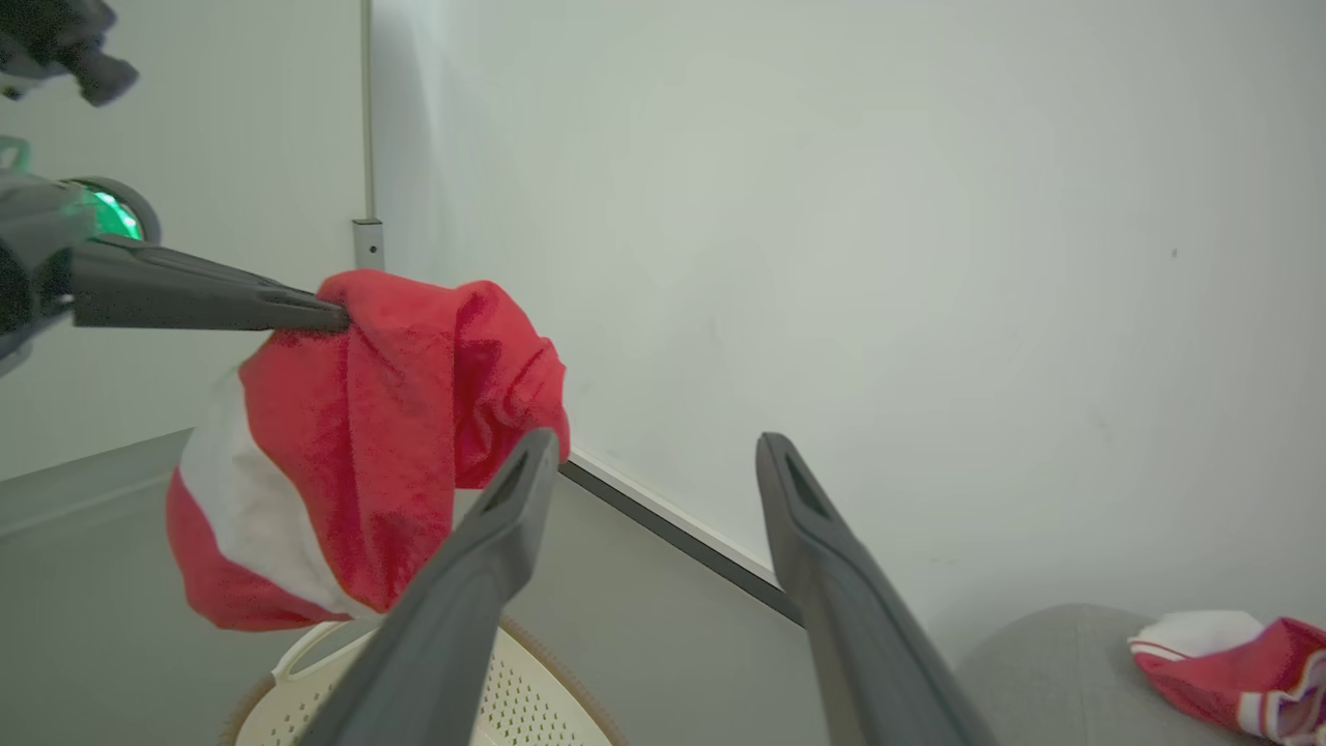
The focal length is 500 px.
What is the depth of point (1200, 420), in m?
0.425
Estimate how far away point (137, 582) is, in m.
0.585
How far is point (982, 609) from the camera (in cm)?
59.0
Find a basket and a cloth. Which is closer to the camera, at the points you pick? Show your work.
Basket: at (541, 711), depth ≈ 48.6 cm
Cloth: at (370, 418), depth ≈ 19.3 cm
Comparison: 19.3 < 48.6
Closer to the camera: cloth
